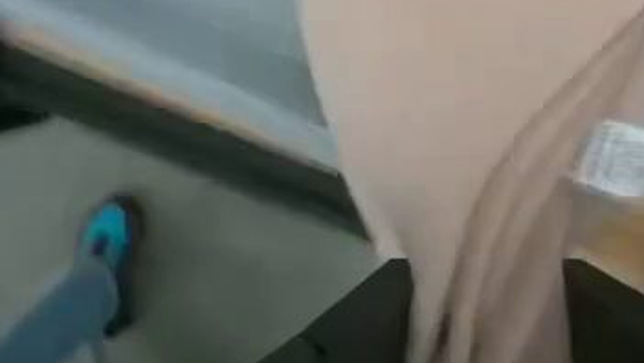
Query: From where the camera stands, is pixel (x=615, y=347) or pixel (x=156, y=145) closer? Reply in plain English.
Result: Pixel (x=615, y=347), it seems.
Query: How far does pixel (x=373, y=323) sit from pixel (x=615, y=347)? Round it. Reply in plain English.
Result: ~3 cm
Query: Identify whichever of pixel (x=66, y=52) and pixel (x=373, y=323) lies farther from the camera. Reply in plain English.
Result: It would be pixel (x=66, y=52).
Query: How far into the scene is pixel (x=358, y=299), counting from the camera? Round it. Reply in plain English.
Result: Roughly 9 cm from the viewpoint.
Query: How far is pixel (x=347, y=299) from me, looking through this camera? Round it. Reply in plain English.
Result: Roughly 9 cm from the viewpoint.
